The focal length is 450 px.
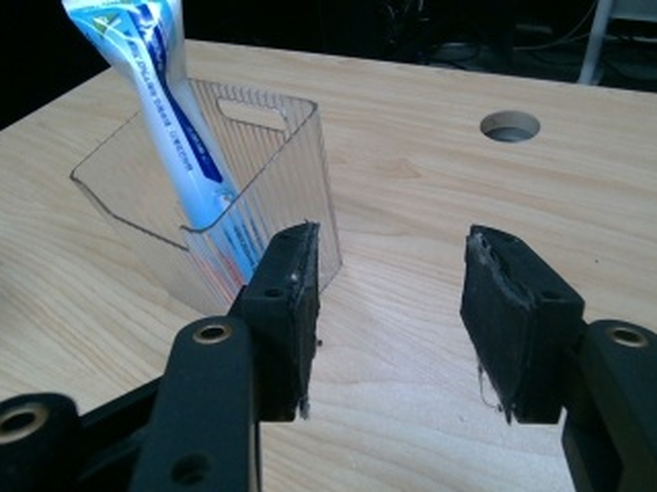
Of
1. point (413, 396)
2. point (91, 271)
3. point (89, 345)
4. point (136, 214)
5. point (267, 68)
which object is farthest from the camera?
point (267, 68)

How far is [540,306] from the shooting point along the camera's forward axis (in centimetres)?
7.0

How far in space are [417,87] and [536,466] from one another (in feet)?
1.182

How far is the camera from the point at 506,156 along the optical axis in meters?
0.347

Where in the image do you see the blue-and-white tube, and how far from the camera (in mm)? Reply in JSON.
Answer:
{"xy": [163, 124], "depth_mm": 232}

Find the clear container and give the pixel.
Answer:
[259,171]

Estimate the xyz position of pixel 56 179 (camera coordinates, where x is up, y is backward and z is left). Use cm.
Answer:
(6.5, -44.8, 26.3)

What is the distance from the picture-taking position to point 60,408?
0.197ft

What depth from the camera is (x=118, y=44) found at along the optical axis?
233 mm

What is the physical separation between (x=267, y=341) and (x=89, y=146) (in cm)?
48.6

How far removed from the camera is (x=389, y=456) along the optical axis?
21.3 cm

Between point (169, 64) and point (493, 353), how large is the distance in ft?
0.751

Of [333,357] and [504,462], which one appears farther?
[333,357]

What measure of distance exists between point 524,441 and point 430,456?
4.5 centimetres

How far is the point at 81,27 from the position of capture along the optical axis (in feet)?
0.782

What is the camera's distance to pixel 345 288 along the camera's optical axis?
287 mm

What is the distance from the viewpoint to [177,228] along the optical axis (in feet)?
1.000

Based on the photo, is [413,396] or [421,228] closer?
[413,396]

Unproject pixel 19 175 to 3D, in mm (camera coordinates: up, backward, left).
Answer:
(72, -468, 311)
